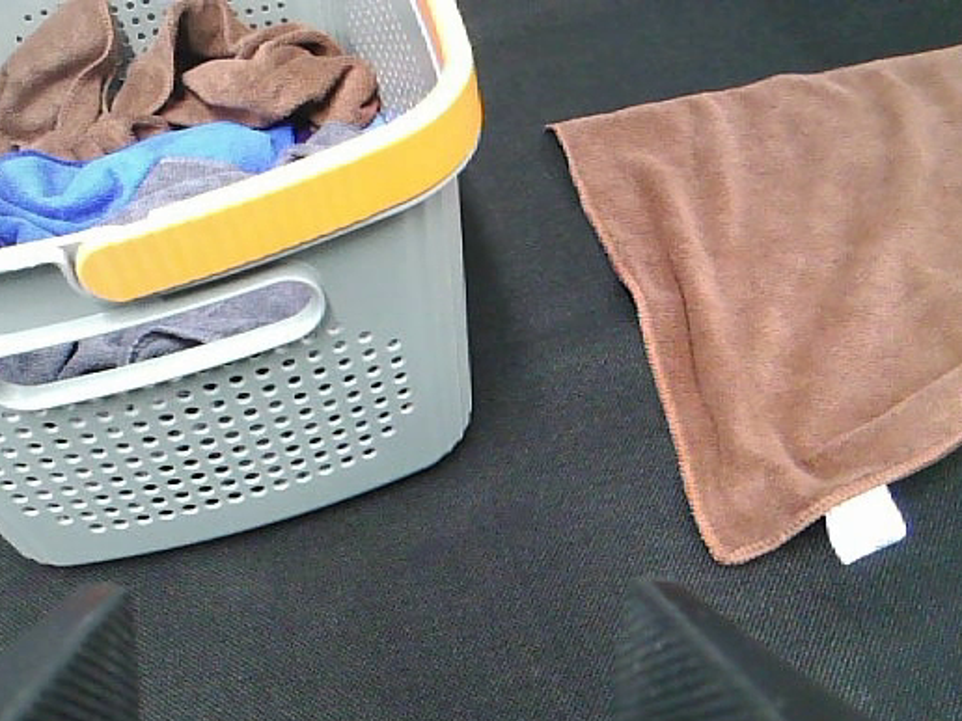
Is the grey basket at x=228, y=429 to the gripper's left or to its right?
Going by the photo, left.
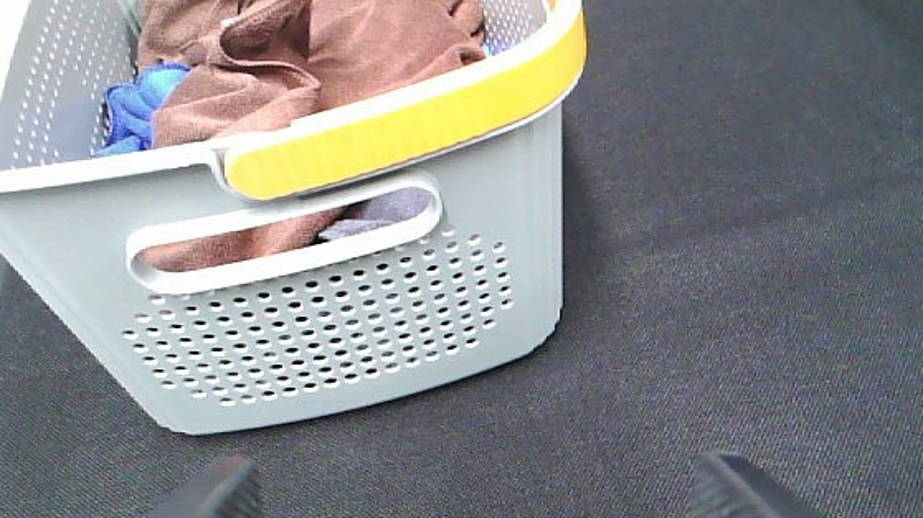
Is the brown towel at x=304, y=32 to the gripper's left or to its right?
Going by the photo, left.
